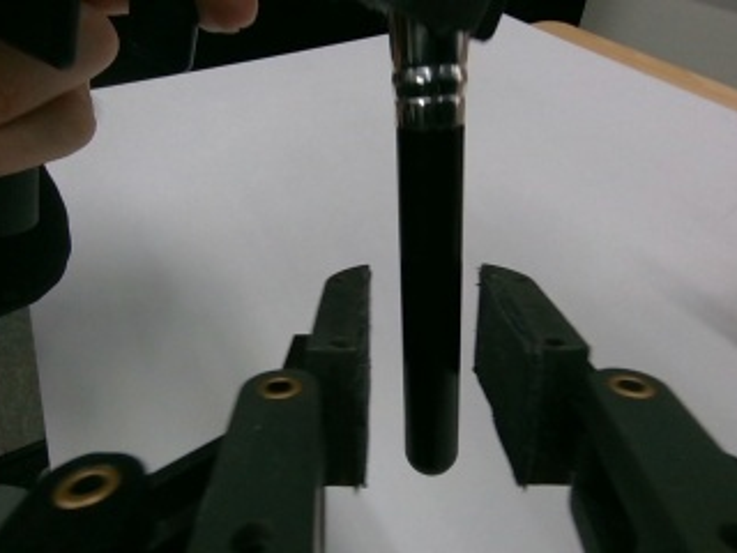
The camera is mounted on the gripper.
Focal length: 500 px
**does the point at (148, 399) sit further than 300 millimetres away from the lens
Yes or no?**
No

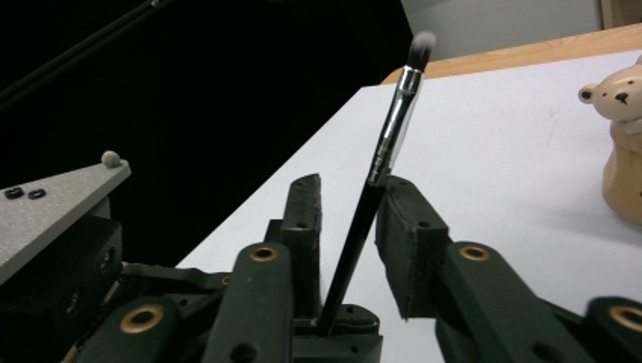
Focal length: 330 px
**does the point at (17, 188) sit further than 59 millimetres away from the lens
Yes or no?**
Yes

